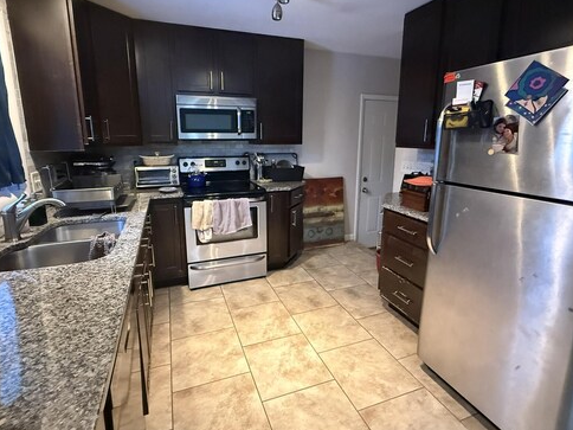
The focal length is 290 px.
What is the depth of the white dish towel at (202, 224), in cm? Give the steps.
Opposite edges: (202, 200), (202, 242)
True size ≈ 38.2 cm
Apparent size = 242 − 200 = 42 px
Distance = focal length × true size / apparent size = 290 × 38.2 / 42 = 263.8 cm
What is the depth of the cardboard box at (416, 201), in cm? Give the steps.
Opposite edges: (400, 199), (430, 199)
True size ≈ 21.8 cm
Apparent size = 430 − 400 = 30 px
Distance = focal length × true size / apparent size = 290 × 21.8 / 30 = 210.7 cm
